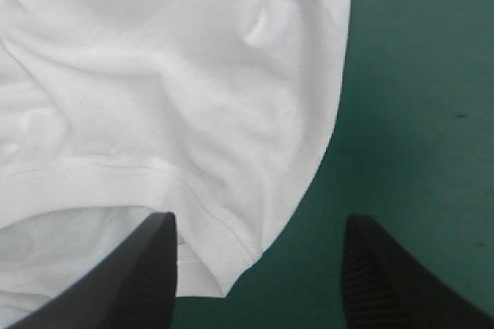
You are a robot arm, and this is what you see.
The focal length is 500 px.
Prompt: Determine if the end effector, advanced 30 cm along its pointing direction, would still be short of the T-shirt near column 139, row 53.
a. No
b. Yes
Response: a. No

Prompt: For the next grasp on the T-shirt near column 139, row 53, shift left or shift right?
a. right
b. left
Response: b. left

